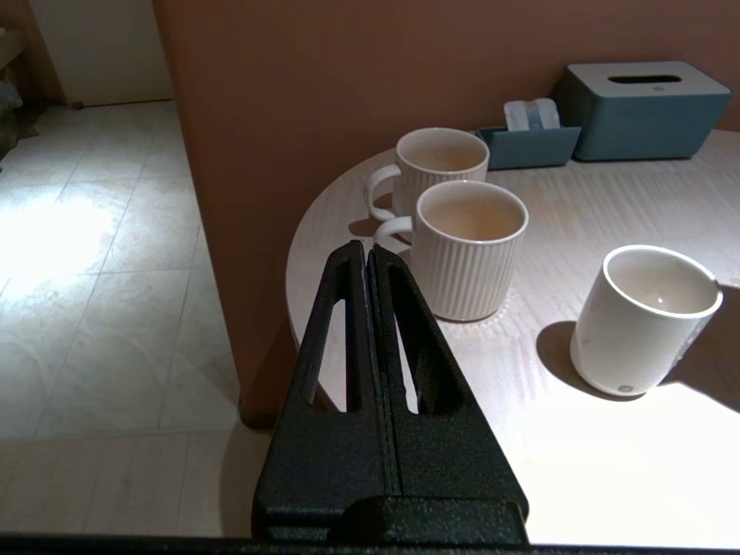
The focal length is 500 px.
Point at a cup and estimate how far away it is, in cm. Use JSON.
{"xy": [644, 319], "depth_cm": 32.8}
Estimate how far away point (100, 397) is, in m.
1.218
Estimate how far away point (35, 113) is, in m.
2.316
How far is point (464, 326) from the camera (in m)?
0.452
